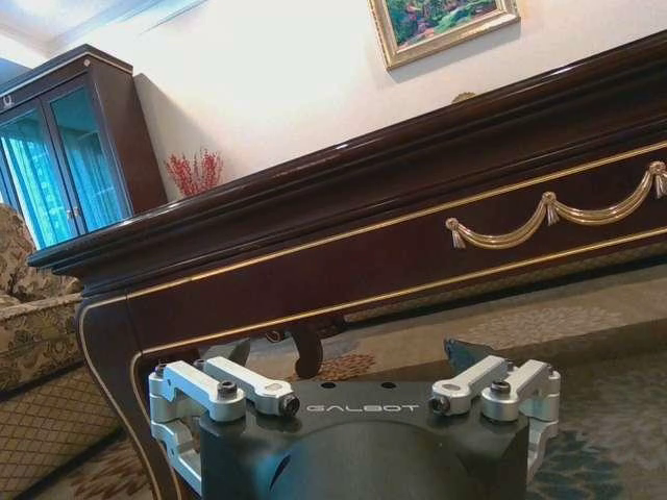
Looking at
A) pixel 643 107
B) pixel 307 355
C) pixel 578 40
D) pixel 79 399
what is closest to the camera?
pixel 643 107

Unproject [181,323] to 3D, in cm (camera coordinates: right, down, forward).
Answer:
(-22.0, 10.1, 60.9)

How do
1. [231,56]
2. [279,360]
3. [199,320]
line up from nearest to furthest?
[199,320], [279,360], [231,56]

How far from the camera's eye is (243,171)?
287.6 centimetres

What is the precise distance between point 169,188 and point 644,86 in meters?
3.105

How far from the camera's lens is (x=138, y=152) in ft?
9.552

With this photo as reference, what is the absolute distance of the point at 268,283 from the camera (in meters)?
0.564

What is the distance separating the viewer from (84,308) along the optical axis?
658 millimetres

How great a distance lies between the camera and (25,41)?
10.104ft

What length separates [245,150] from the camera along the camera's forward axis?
9.520ft

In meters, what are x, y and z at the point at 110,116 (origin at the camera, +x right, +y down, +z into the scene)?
(-1.481, -0.947, 2.747)

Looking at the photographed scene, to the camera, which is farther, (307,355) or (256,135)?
(256,135)

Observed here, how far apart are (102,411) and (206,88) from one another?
8.032ft

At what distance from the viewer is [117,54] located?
3116 millimetres

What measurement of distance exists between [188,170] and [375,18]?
1.583 meters

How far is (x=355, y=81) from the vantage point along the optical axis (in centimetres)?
265.7

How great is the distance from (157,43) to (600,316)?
10.748 feet

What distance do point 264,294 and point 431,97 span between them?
2350 millimetres

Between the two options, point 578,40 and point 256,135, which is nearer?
point 578,40

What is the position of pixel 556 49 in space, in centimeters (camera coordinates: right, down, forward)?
(130.5, -119.3, 233.6)

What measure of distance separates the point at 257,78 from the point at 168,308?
2592mm

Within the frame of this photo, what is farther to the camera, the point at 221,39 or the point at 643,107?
the point at 221,39

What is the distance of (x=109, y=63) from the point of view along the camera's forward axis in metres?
2.841
